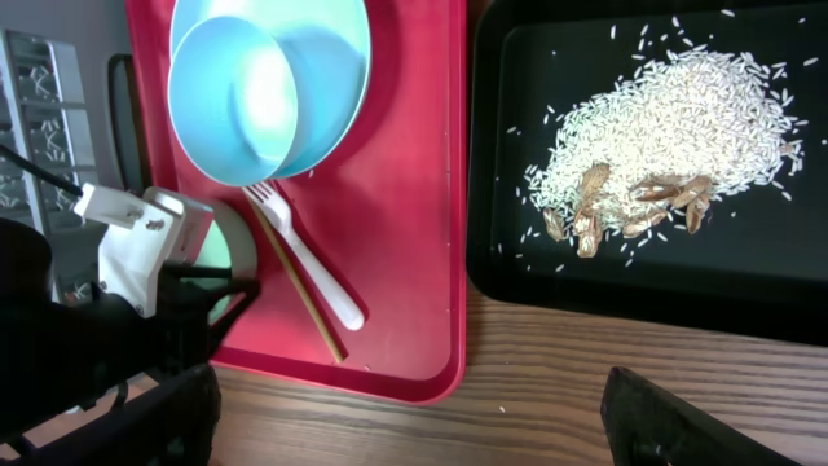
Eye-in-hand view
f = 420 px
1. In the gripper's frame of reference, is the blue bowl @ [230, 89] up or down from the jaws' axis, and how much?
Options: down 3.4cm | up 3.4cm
up 3.4cm
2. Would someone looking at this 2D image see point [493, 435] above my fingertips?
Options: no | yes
no
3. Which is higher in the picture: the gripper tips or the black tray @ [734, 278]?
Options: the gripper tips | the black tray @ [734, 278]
the black tray @ [734, 278]
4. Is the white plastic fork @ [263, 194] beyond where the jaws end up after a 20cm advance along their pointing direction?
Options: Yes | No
Yes
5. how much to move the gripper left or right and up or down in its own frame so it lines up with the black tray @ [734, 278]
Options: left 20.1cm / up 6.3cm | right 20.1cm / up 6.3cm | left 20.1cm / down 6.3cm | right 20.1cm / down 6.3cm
right 20.1cm / down 6.3cm
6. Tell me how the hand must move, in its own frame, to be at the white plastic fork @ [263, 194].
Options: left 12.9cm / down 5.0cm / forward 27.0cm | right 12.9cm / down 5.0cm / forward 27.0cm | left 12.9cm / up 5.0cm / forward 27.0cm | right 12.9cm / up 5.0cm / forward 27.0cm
left 12.9cm / down 5.0cm / forward 27.0cm
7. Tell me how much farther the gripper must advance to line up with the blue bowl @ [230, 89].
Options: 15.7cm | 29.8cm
29.8cm
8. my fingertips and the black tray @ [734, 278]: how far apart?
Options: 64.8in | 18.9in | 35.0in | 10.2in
10.2in
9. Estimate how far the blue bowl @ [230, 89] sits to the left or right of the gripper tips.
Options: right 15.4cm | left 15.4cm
left 15.4cm
